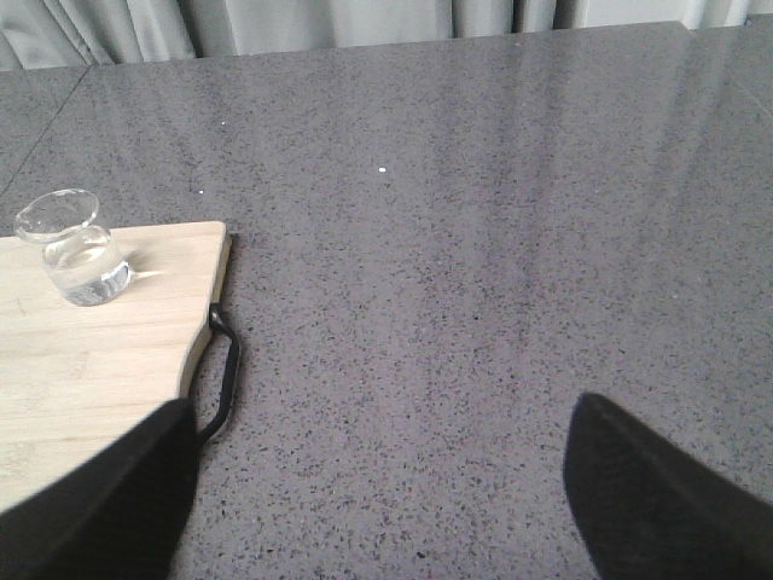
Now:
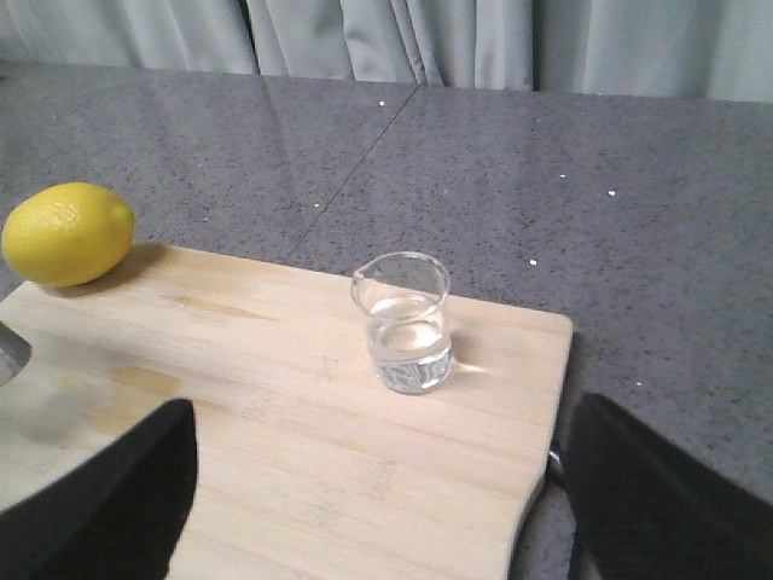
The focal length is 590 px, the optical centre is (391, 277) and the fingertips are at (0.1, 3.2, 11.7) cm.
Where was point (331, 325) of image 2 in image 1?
[21, 275]
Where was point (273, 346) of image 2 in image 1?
out of view
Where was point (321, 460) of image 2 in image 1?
[25, 370]
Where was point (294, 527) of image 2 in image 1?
[7, 418]
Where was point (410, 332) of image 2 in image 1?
[84, 256]
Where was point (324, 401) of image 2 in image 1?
[22, 330]
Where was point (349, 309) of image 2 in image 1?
[37, 260]
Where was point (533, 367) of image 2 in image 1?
[195, 261]
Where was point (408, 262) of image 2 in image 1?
[61, 199]
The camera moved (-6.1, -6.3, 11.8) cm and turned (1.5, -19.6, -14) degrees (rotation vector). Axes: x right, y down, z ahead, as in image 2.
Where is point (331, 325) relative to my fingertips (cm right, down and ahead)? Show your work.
In image 1: (21, 275)
Lens distortion: small
Corrected for the turn = (21, 275) rotated by (-1.5, 19.6, 14) degrees = (267, 235)
Disparity in y = 235 - 325 = -90 px
Pixels from centre = 235 - 277 = -42 px
Depth = (focal length * move down - pixels from centre * move ahead) / disparity = (590 * (-6.3) - (-42) * 11.8) / (-90) = (-3717 - (-495.6)) / (-90) = -3221.4 / (-90) = 35.8 cm
Right of the camera = (x - centre x) * depth / focal length = (331 - 391) * 35.8 / 590 = -3.6 cm
Down from the camera = (y - centre y) * depth / focal length = (325 - 277) * 35.8 / 590 = 2.9 cm
Offset = (right, down, depth) - fingertips = (-3.6, 2.9, 35.8) - (0.1, 3.2, 11.7) = (-3.7, -0.3, 24.1) cm
Would closing now pinch that exact spot? no
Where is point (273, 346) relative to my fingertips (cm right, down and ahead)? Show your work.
In image 1: out of view, so can't triangulate
Depth by eye ≈ 35.0 cm
Right of the camera = (x - centre x) * depth / focal length = (273 - 391) * 35.0 / 590 = -7.0 cm
Down from the camera = (y - centre y) * depth / focal length = (346 - 277) * 35.0 / 590 = 4.1 cm
Offset = (right, down, depth) - fingertips = (-7.0, 4.1, 35.0) - (0.1, 3.2, 11.7) = (-7.1, 0.9, 23.3) cm
Would closing now pinch that exact spot? no
